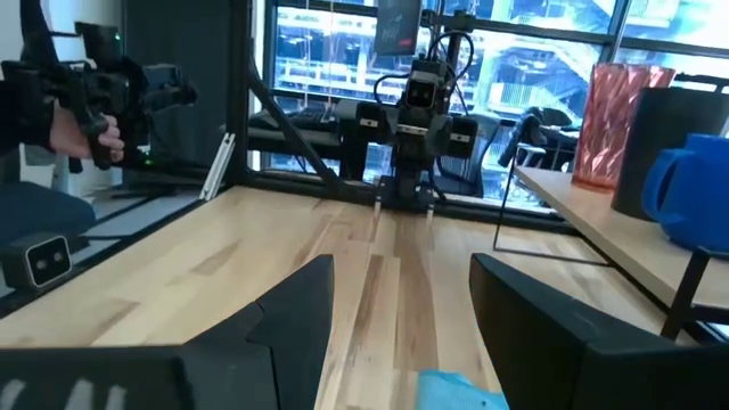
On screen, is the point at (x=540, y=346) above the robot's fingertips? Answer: no
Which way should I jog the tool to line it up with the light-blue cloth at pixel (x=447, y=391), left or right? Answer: right
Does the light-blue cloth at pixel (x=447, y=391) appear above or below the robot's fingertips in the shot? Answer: below
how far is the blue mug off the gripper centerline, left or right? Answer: 25.0 cm right
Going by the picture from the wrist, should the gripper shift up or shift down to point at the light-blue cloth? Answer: down
